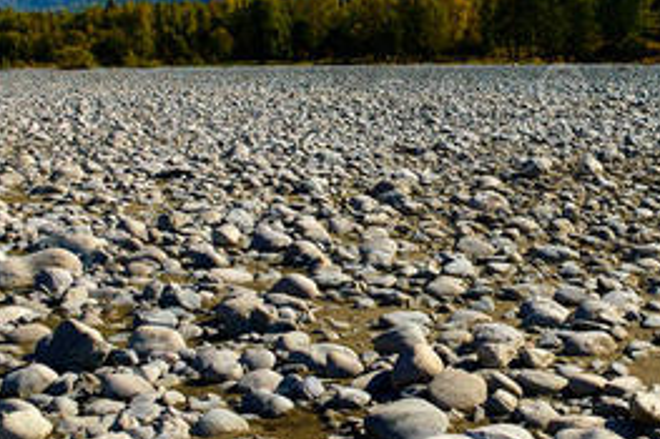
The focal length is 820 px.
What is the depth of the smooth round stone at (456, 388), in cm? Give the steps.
Endpoints: (425, 390), (488, 390)
Real span ≈ 32.3 cm
Span in pixels = 488 − 425 = 63 px
Depth = focal length × real span ÷ span in pixels = 820 × 32.3 ÷ 63 = 420.4 cm
